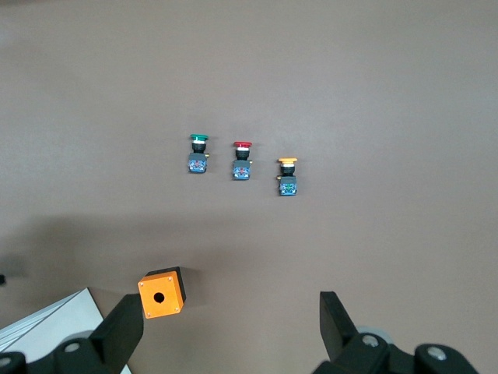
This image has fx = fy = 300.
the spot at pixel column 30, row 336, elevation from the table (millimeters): 196
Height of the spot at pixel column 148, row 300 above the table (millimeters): 61
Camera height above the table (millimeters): 648
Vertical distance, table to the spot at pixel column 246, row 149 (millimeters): 28
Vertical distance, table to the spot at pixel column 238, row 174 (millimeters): 28
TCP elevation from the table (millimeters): 489
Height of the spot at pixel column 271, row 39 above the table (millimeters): 0
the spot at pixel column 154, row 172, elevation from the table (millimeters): 0
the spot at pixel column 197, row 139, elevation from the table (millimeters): 26
